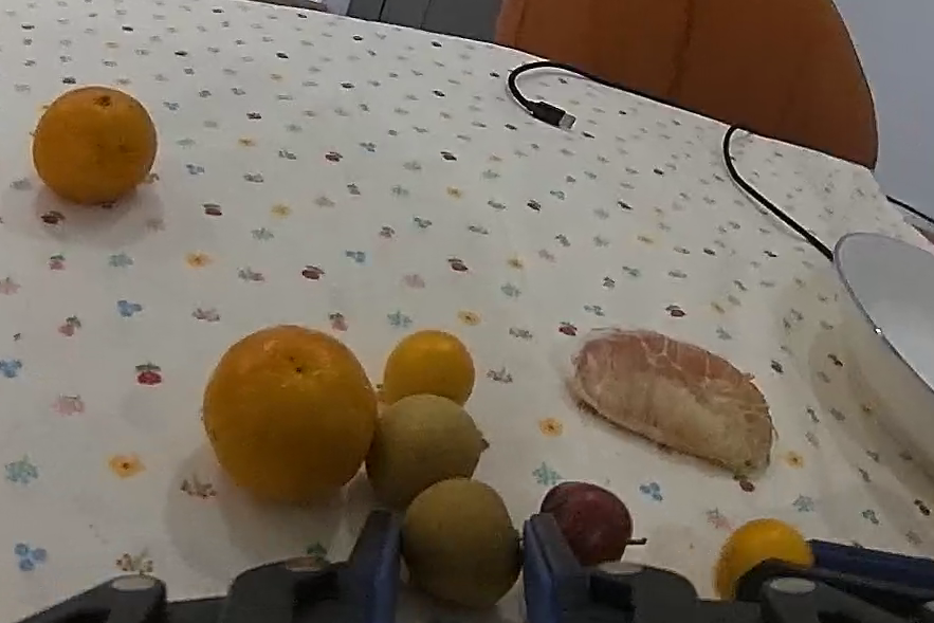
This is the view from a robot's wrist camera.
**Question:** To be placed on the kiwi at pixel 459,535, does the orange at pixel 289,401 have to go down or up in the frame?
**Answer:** Down.

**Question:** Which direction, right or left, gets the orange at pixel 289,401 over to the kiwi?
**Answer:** Right.

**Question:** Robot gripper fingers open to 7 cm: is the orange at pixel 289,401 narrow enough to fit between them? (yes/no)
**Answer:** Yes.

